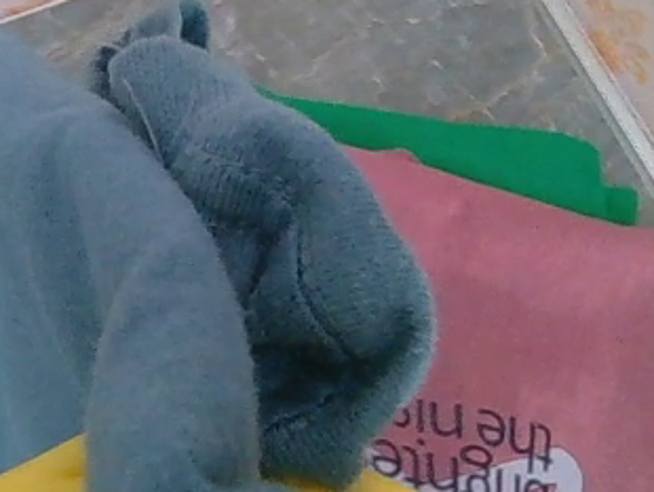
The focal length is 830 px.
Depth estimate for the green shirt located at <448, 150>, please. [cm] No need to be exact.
The green shirt located at <448, 150> sits about 39 cm away.

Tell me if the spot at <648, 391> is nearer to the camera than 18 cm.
no

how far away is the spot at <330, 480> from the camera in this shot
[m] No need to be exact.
About 0.08 m from the camera.

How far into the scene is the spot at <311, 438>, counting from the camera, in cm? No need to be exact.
Around 8 cm.

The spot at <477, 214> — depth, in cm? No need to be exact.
Approximately 36 cm.

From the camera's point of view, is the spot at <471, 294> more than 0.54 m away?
no

